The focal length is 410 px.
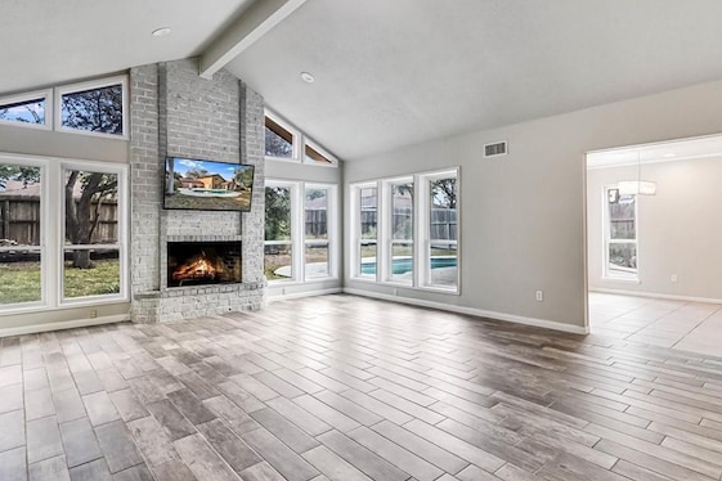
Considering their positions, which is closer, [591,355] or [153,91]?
[591,355]

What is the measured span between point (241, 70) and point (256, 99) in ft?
1.89

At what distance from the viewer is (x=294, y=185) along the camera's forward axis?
7757 mm

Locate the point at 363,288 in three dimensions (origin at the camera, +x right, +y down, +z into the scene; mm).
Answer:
(49, 953, 8043)

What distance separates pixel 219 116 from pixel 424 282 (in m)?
4.33

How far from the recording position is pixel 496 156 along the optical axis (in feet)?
19.0

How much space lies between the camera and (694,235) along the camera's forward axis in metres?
7.26

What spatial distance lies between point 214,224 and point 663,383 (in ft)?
19.3

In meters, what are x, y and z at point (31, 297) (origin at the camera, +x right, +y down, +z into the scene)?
(-4.20, 0.73, 5.15)

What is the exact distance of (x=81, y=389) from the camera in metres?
3.28

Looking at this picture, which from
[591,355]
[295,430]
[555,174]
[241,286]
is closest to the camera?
[295,430]

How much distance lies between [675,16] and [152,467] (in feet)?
16.6

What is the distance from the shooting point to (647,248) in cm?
782

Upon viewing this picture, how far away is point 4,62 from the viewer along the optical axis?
13.1 feet

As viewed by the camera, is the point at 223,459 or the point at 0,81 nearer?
the point at 223,459

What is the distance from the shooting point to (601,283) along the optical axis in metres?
8.46

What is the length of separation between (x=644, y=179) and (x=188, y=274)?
8.38 m

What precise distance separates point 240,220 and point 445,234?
3.41 meters

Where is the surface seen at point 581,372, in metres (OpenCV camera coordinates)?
(1.96, 1.18, 3.64)

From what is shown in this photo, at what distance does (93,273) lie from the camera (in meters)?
5.58

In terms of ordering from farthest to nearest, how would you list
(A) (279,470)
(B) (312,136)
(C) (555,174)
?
(B) (312,136), (C) (555,174), (A) (279,470)

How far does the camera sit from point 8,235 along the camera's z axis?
4.98m
